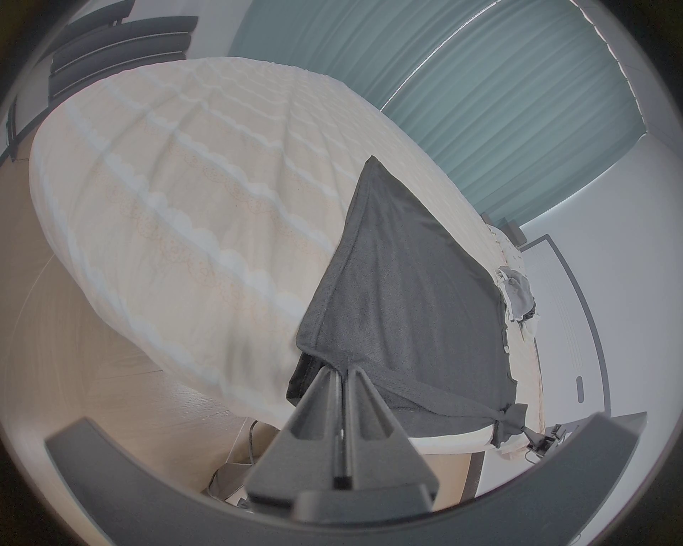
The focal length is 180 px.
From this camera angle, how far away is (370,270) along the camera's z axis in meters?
0.198

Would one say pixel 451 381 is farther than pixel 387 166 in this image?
No

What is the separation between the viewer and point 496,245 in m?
1.046

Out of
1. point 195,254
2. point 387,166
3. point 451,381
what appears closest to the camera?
point 195,254

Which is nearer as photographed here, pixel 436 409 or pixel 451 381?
pixel 436 409

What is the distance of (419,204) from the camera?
35.6cm

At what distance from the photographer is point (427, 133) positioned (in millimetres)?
1190

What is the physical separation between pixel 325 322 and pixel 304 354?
0.030m

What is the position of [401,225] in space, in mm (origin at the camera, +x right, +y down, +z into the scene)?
(97, -77, 285)

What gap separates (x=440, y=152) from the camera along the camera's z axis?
1263 millimetres

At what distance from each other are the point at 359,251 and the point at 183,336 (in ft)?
0.576

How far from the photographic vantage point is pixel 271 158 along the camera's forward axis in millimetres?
188

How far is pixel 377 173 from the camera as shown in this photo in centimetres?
31.0

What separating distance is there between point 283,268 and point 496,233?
66.68 inches

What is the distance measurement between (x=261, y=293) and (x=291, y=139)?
0.782 feet

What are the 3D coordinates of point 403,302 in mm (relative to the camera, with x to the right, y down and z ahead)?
(73, 34, 209)

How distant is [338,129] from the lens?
0.349 m

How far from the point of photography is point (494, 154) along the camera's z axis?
1104mm

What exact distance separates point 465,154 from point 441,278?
1.602 metres

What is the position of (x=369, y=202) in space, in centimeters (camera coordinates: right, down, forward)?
(4.1, -10.3, 25.5)

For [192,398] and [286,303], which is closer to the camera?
[286,303]

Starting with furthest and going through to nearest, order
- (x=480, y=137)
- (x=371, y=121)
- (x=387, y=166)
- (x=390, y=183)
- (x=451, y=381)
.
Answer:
(x=480, y=137) → (x=371, y=121) → (x=387, y=166) → (x=390, y=183) → (x=451, y=381)
